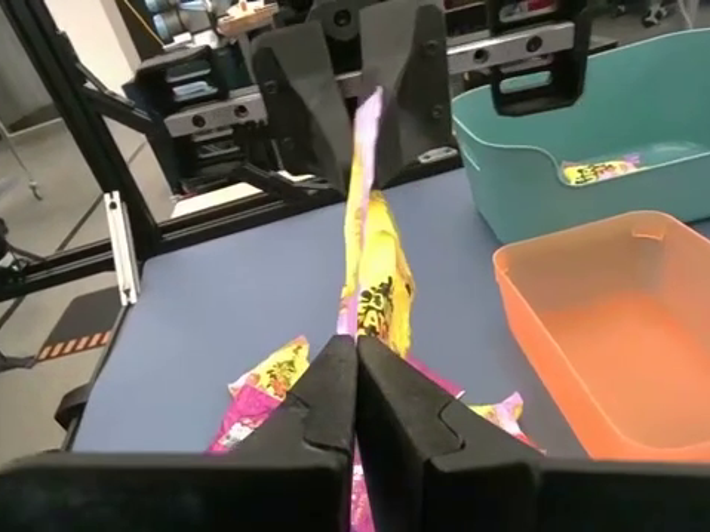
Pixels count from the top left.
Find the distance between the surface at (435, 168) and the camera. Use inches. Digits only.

25.4

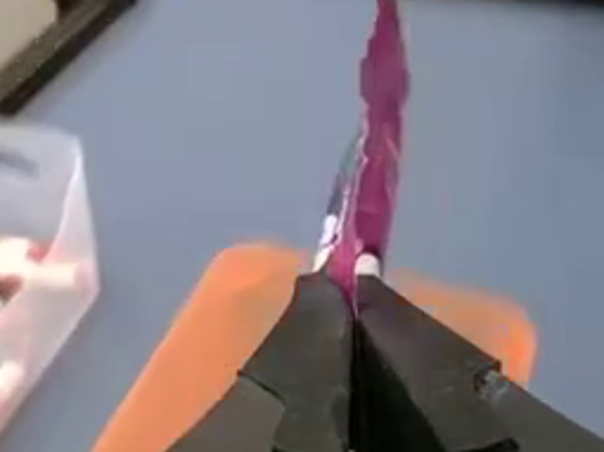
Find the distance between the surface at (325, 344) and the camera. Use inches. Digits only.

3.2

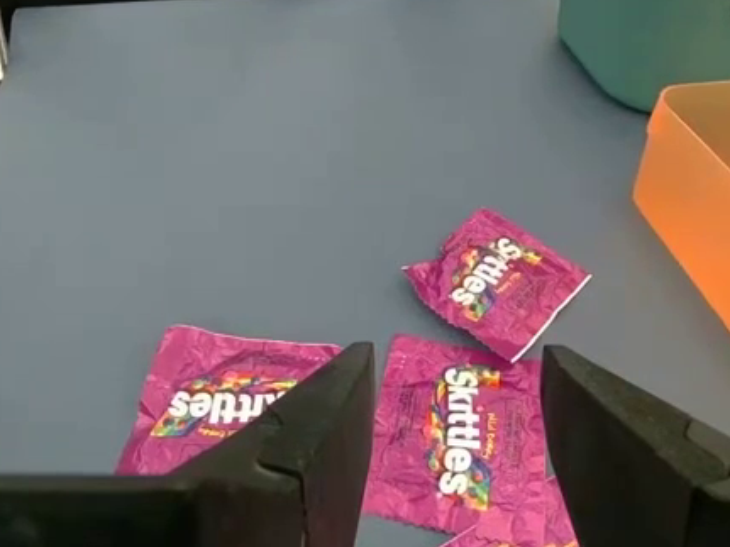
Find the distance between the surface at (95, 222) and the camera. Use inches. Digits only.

12.0

